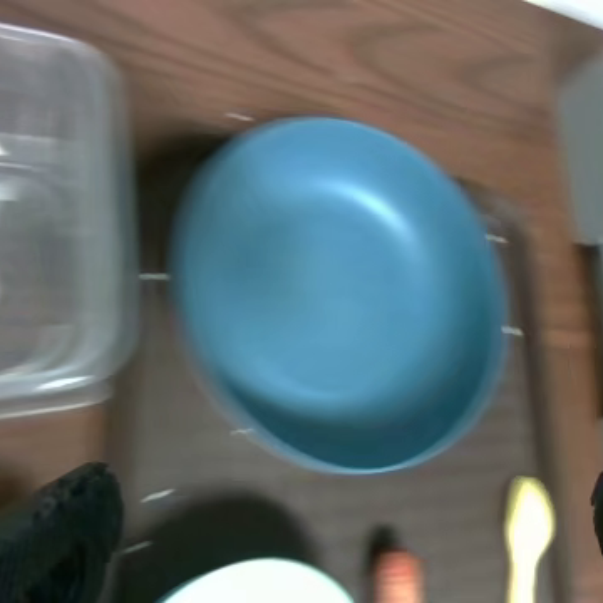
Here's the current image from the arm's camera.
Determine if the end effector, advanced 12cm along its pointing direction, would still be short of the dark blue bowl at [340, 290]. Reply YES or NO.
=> YES
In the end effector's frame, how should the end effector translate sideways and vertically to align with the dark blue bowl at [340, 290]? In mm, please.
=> 11 left; 75 down
